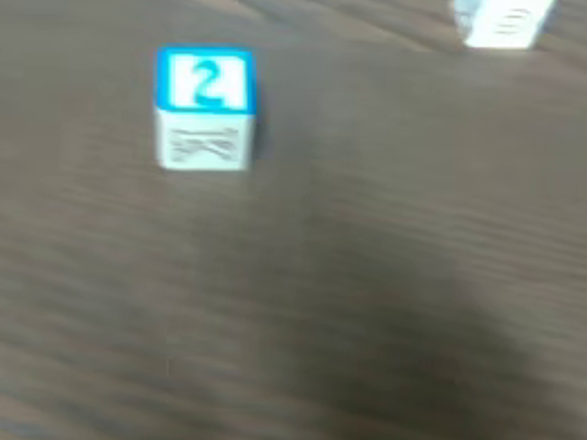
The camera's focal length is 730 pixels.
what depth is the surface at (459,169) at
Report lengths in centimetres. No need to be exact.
Its depth is about 27 centimetres.

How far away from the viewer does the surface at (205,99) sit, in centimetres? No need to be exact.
It's 23 centimetres away.

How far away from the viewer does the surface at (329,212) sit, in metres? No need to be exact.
The surface at (329,212) sits about 0.25 metres away.

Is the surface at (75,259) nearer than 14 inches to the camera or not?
yep

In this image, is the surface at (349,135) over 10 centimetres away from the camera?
yep

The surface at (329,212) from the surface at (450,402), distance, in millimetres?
Around 74 millimetres, point to point.

